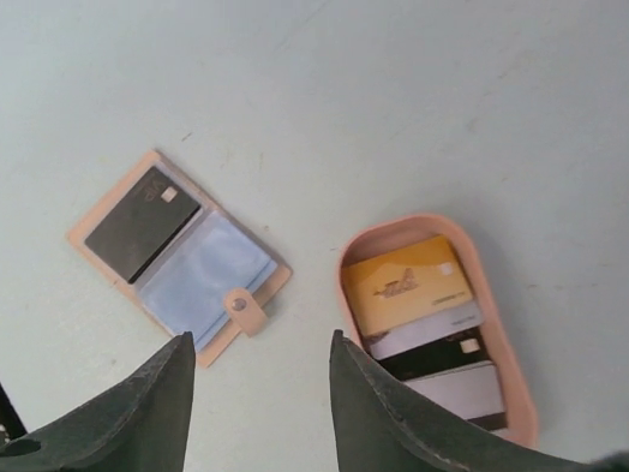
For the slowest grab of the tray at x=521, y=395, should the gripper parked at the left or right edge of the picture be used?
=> Left
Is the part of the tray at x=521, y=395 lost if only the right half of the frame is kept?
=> No
